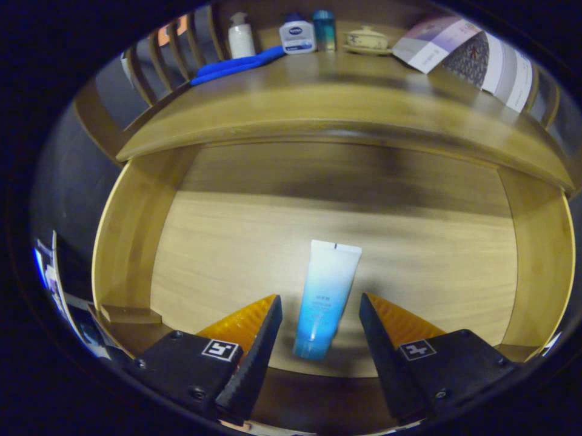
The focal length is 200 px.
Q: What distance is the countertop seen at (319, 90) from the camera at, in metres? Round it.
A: About 0.12 m
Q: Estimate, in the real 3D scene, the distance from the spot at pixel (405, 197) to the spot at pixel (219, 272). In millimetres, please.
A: About 224 mm
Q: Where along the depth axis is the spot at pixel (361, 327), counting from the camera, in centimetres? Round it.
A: About 14 cm
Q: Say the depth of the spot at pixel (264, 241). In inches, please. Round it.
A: About 8 in
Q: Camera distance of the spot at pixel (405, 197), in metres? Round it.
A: About 0.19 m
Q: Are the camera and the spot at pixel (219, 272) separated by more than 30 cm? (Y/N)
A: N
